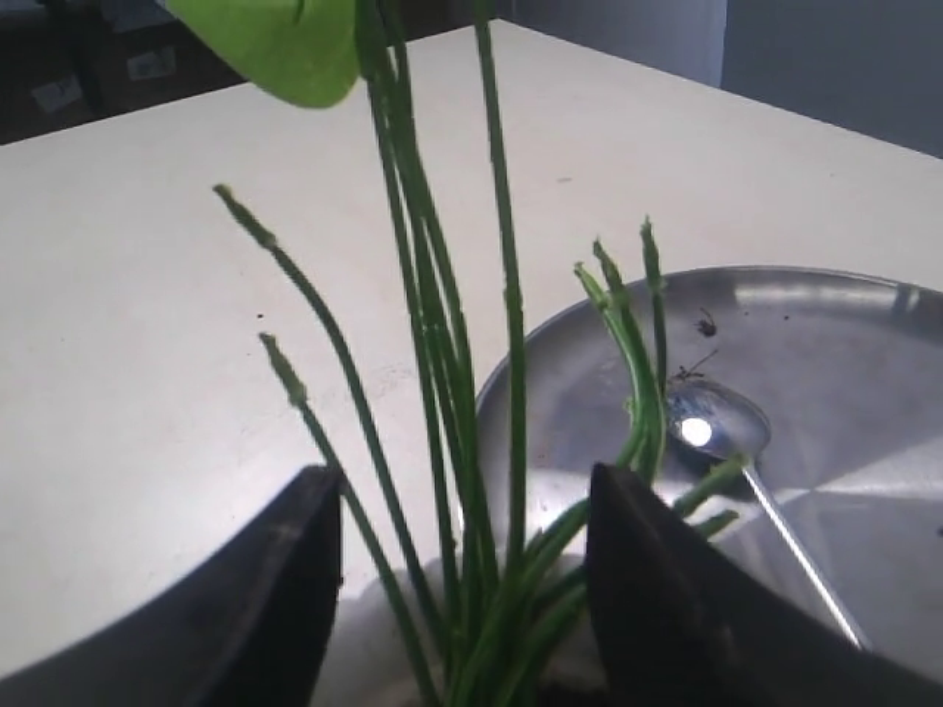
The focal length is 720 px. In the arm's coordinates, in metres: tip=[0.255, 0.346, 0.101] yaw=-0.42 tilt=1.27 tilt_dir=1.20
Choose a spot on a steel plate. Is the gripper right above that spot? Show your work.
Steel plate: pixel (855, 332)
Where the gripper would land: below the picture
Error right in the picture: about 0.162 m
Error up in the picture: about 0.184 m
Picture right, in the arm's axes = (cos(yaw), sin(yaw)) = (cos(-0.42), sin(-0.42)) = (0.913, -0.408)
Picture up, in the arm's axes = (-sin(yaw), cos(yaw)) = (0.408, 0.913)
Move = error right * picture right + error up * picture up = 0.162 * (0.913, -0.408) + 0.184 * (0.408, 0.913) = (0.223, 0.102) m
New position = tip + move = (0.255, 0.346) + (0.223, 0.102) = (0.478, 0.448) m
Length of the move = sqrt(0.223^2 + 0.102^2) = 0.245 m
Lined up (within 0.02 m)? 0.245 >= 0.02, so no
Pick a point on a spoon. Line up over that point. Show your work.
Spoon: pixel (718, 421)
Where the gripper would land: below the picture
Error right in the picture: about 0.088 m
Error up in the picture: about 0.134 m
Picture right, in the arm's axes = (cos(yaw), sin(yaw)) = (cos(-0.42), sin(-0.42)) = (0.913, -0.408)
Picture up, in the arm's axes = (-sin(yaw), cos(yaw)) = (0.408, 0.913)
Move = error right * picture right + error up * picture up = 0.088 * (0.913, -0.408) + 0.134 * (0.408, 0.913) = (0.135, 0.086) m
New position = tip + move = (0.255, 0.346) + (0.135, 0.086) = (0.390, 0.432) m
Length of the move = sqrt(0.135^2 + 0.086^2) = 0.160 m
Lined up before the move (within 0.02 m)? 0.160 >= 0.02, so no
